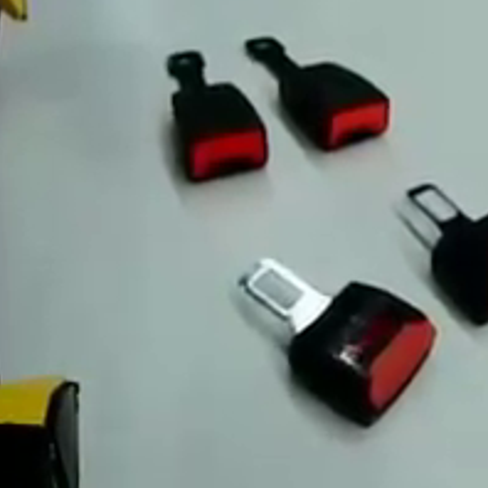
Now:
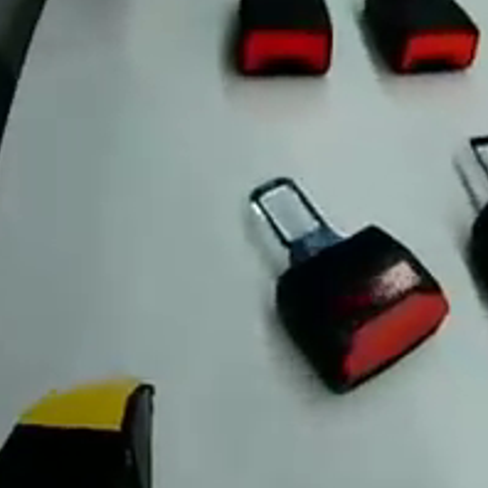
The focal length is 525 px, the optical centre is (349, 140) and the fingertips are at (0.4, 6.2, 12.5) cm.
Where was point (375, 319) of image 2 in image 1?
[381, 356]
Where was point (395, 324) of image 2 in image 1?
[398, 356]
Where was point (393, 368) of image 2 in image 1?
[403, 395]
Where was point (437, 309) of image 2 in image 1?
[427, 334]
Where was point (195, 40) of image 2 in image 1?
[141, 159]
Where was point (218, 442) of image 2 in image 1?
out of view
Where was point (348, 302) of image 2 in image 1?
[356, 349]
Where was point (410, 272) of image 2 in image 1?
[398, 310]
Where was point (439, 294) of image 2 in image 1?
[426, 321]
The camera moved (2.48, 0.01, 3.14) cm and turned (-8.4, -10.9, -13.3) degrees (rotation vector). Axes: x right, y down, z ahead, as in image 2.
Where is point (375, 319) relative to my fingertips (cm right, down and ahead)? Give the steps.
In image 1: (381, 356)
Lens distortion: large, but it has little effect on this depth
Corrected for the turn = (381, 356) rotated by (8.4, 10.9, 13.3) degrees = (438, 287)
Shift in x = 438 - 375 = 63 px
Pixels from centre = 438 - 349 = 89 px
Depth = (focal length * move right - pixels from centre * move ahead) / shift = (525 * 2.48 - 89 * 3.14) / 63 = (1302 - 279.46) / 63 = 1022.54 / 63 = 16.2 cm
Right of the camera ≈ 0.8 cm
Down from the camera ≈ 5.8 cm
Offset = (right, down, depth) - fingertips = (0.8, 5.8, 16.2) - (0.4, 6.2, 12.5) = (0.4, -0.4, 3.7) cm
Would closing now pinch that exact spot? no
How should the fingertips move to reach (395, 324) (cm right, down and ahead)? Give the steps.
In image 1: (398, 356)
Lens distortion: large, but it has little effect on this depth
Corrected for the turn = (398, 356) rotated by (8.4, 10.9, 13.3) degrees = (454, 292)
Shift in x = 454 - 395 = 59 px
Pixels from centre = 454 - 349 = 105 px
Depth = (focal length * move right - pixels from centre * move ahead) / shift = (525 * 2.48 - 105 * 3.14) / 59 = (1302 - 329.7) / 59 = 972.3 / 59 = 16.5 cm
Right of the camera ≈ 1.5 cm
Down from the camera ≈ 6.0 cm
Offset = (right, down, depth) - fingertips = (1.5, 6.0, 16.5) - (0.4, 6.2, 12.5) = (1.1, -0.2, 4.0) cm
Would closing now pinch that exact spot? no
